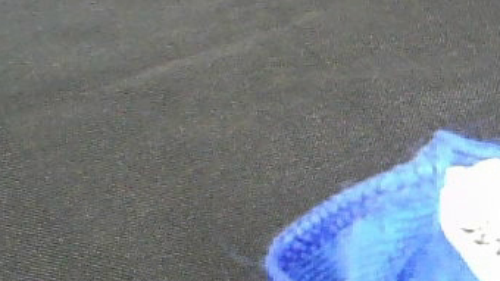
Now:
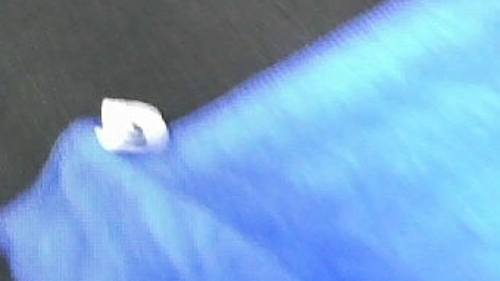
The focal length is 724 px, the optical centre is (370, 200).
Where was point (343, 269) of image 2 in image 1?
out of view
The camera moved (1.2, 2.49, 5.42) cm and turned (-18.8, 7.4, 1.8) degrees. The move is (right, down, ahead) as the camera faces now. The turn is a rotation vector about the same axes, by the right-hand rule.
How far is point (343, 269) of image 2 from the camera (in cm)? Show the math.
In image 1: out of view, so can't triangulate
Depth by eye ≈ 24.4 cm
